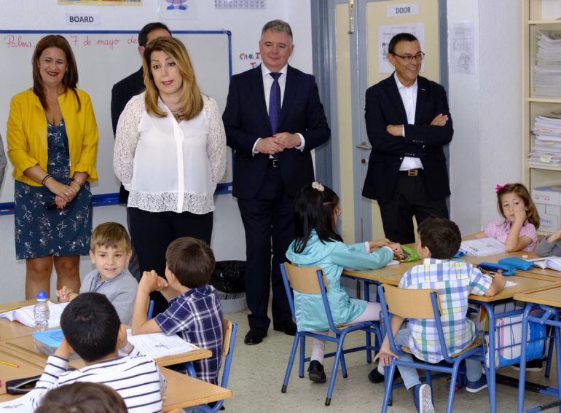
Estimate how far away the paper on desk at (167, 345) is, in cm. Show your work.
Edge pixels: (128, 340), (198, 348)
Real size ≈ 24.8 cm
Apparent size = √((198 - 128)² + (348 - 340)²) = 70 px
Focal length ≈ 850 px
Distance from the camera = focal length × real size / apparent size = 850 × 24.8 / 70 = 301.1 cm
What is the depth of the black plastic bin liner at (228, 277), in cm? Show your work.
Edge pixels: (210, 279), (245, 279)
Real size ≈ 25.2 cm
Apparent size = 245 - 210 = 35 px
Distance from the camera = focal length × real size / apparent size = 850 × 25.2 / 35 = 612.0 cm
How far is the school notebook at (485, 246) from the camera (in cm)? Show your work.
Edge pixels: (460, 250), (504, 244)
Real size ≈ 23.3 cm
Apparent size = √((504 - 460)² + (250 - 244)²) = 44 px
Distance from the camera = focal length × real size / apparent size = 850 × 23.3 / 44 = 450.1 cm
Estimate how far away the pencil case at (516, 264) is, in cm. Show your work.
Edge pixels: (500, 258), (532, 267)
Real size ≈ 15.7 cm
Apparent size = √((532 - 500)² + (267 - 258)²) = 33 px
Distance from the camera = focal length × real size / apparent size = 850 × 15.7 / 33 = 404.4 cm
